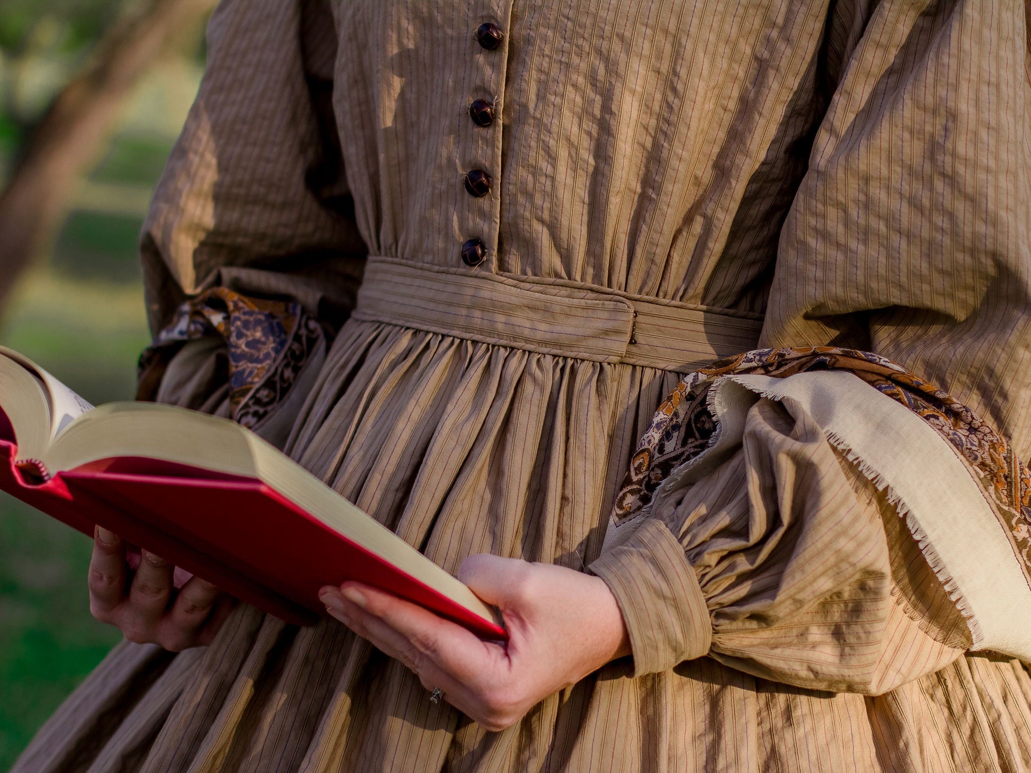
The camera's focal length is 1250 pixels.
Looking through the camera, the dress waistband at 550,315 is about 829 millimeters away.
